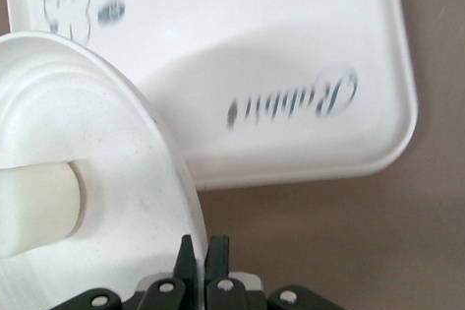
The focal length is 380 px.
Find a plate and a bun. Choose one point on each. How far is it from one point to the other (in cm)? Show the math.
Plate: pixel (41, 116), depth ≈ 20.7 cm
Bun: pixel (21, 207), depth ≈ 17.4 cm
Gap across the image ≈ 4.2 cm
Depth gap = 20.7 - 17.4 = 3.3 cm
Straight-line distance = √(gap across the image² + depth gap²) = √(4.2² + 3.3²) = 5.3 cm
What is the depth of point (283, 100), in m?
0.24
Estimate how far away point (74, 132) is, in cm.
19.8
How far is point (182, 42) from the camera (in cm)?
26.9
